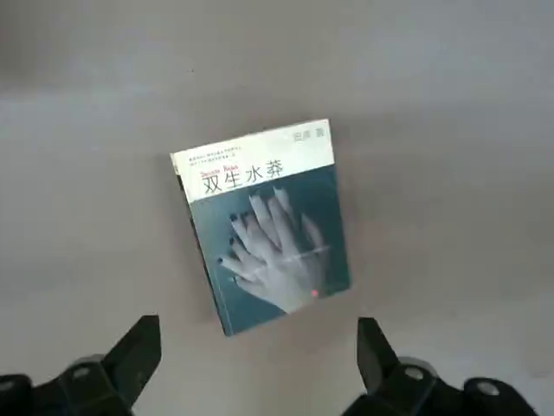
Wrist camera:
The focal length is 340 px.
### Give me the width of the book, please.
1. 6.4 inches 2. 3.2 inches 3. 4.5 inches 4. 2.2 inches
1.

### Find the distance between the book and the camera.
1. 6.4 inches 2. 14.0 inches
2.

